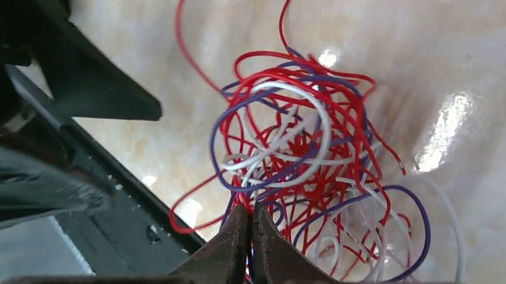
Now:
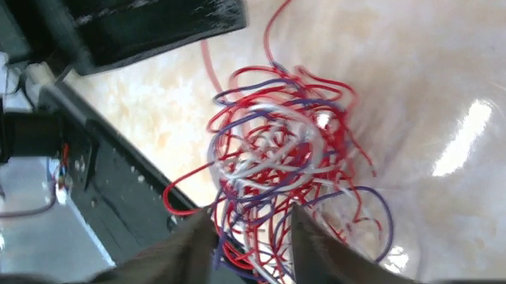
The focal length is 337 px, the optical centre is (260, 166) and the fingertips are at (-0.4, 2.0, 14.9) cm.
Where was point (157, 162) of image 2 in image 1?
[134, 169]
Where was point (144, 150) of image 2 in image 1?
[121, 157]
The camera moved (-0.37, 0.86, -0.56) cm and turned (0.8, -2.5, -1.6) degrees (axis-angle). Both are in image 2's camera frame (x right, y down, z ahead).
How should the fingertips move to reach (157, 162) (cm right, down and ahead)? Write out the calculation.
In image 1: (134, 169)
Lens distortion: small
Corrected for the turn = (134, 169) rotated by (-0.8, 2.5, 1.6) degrees = (150, 170)
Disparity in y = 170 - 162 = 8 px, too small to triangulate
Depth ~ 32.1 cm
Right of the camera = (x - centre x) * depth / focal length = (157 - 260) * 32.1 / 337 = -9.8 cm
Down from the camera = (y - centre y) * depth / focal length = (162 - 166) * 32.1 / 337 = -0.4 cm
From the fingertips = (right, down, depth) - fingertips = (-9.8, -0.4, 32.1) - (-0.4, 2.0, 14.9) = (-9.4, -2.4, 17.2) cm
Would the fingertips close on that exact spot? no
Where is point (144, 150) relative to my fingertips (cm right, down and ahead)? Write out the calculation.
In image 1: (121, 157)
Lens distortion: small
Corrected for the turn = (121, 157) rotated by (-0.8, 2.5, 1.6) degrees = (138, 158)
Disparity in y = 158 - 150 = 8 px, too small to triangulate
Depth ~ 33.5 cm
Right of the camera = (x - centre x) * depth / focal length = (144 - 260) * 33.5 / 337 = -11.5 cm
Down from the camera = (y - centre y) * depth / focal length = (150 - 166) * 33.5 / 337 = -1.6 cm
From the fingertips = (right, down, depth) - fingertips = (-11.5, -1.6, 33.5) - (-0.4, 2.0, 14.9) = (-11.1, -3.6, 18.6) cm
Would the fingertips close on that exact spot? no
